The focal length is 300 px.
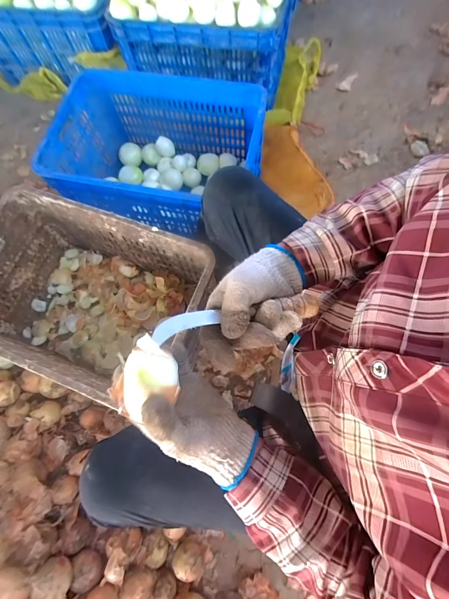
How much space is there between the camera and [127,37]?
1.04 m

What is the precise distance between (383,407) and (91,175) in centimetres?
105.0

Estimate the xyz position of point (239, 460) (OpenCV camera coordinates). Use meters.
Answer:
(0.015, 0.155, 0.286)

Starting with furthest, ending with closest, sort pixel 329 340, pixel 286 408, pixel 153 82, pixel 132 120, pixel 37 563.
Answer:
1. pixel 132 120
2. pixel 153 82
3. pixel 37 563
4. pixel 286 408
5. pixel 329 340

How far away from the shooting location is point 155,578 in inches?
25.57

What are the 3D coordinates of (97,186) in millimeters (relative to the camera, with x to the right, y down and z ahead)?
(-314, -278, 734)

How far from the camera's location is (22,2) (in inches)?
40.03

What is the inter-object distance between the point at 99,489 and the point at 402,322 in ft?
1.28

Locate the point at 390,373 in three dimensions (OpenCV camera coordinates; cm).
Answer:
(11.0, 4.9, 19.7)

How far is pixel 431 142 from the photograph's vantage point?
1.08 m

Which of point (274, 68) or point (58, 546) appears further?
point (274, 68)

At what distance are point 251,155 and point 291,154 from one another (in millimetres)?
172

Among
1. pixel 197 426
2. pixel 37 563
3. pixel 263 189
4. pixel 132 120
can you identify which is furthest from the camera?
pixel 132 120

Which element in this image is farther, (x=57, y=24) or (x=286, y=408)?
(x=57, y=24)

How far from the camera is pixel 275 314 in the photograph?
0.952 ft

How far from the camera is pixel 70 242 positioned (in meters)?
0.94

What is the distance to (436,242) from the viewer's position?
215 mm

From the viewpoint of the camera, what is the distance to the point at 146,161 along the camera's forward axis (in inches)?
42.34

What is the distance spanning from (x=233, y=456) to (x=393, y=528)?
13.7 centimetres

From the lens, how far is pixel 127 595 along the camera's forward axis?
2.005ft

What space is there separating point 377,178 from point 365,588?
113.8cm

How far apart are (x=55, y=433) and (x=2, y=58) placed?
1.45m

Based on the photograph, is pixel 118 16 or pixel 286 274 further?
pixel 118 16
